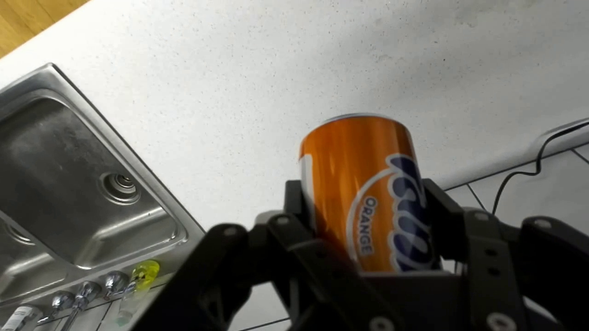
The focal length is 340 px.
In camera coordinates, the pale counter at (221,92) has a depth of 619 millimetres.
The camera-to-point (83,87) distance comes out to 620 millimetres.
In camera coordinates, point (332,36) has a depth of 561 millimetres.
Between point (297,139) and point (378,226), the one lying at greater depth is point (297,139).
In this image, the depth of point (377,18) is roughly 545 millimetres.
